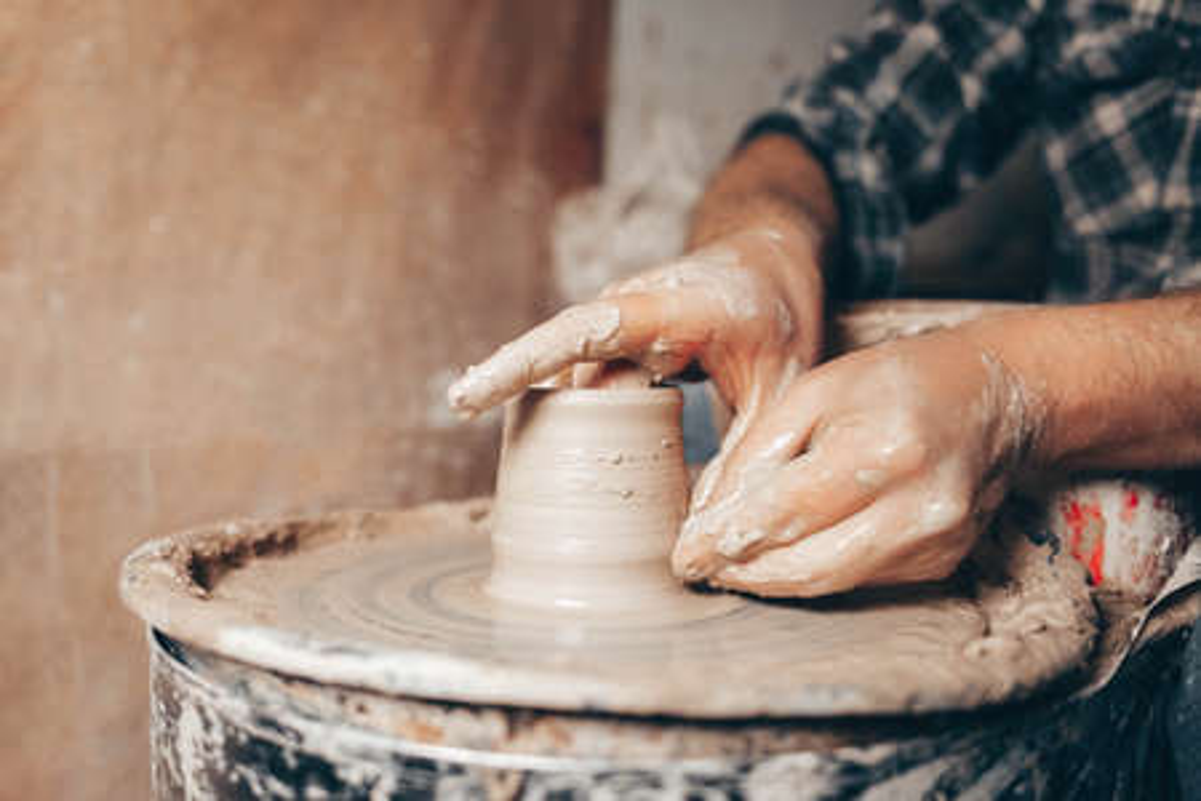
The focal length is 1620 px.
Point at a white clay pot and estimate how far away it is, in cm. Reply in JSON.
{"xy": [588, 500], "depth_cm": 59.9}
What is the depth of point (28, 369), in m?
0.809
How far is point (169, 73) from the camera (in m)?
0.857
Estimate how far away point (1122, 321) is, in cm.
64.8
